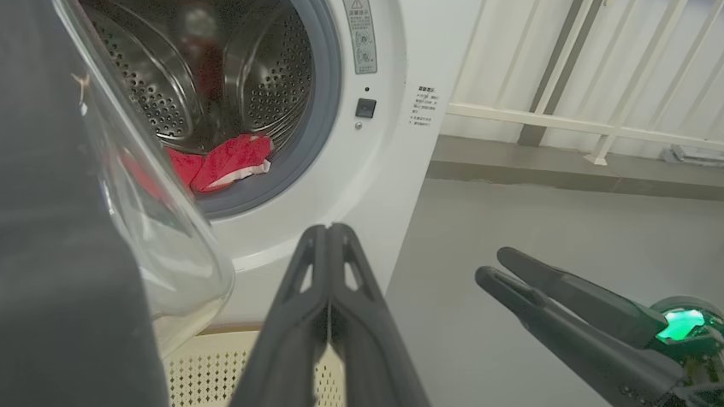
### Need to know if the surface at (414, 278) is further from the camera than the surface at (528, 20). Write 1 for yes and 0 for no.
0

### Which is closer to the camera if you compare the surface at (218, 42) and the surface at (410, 36)?
surface at (410, 36)

### Estimate, in the real 3D scene, the distance from the surface at (218, 42) to the surface at (252, 266). I need it in mm. Digits only.
417

### Give the depth of the surface at (252, 266) relative to the camera. I need it in mm. Digits only.
533

